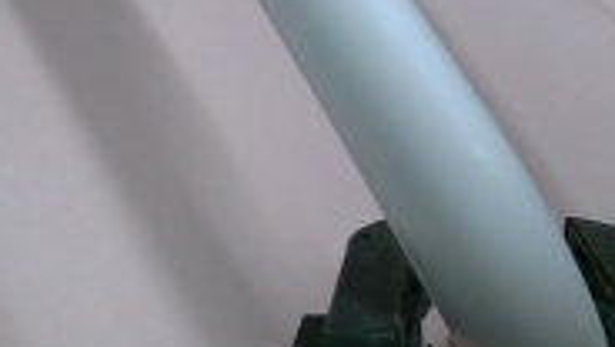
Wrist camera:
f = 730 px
Check: point x=38, y=21 nearer than 30 cm to camera?
a. No
b. Yes
b

What is the depth value of the handle @ x=389, y=85?
a. 4 cm
b. 7 cm
b

Guess how far point x=168, y=338 is from the lens.
a. 14 cm
b. 9 cm
a

Quick one: depth of point x=205, y=11?
a. 18 cm
b. 11 cm
c. 6 cm
d. 4 cm
a

is point x=489, y=258 more distant from the lens than point x=559, y=175
a. Yes
b. No
b

The handle @ x=389, y=85 is how far from point x=168, y=338?
a. 18 cm
b. 9 cm
b

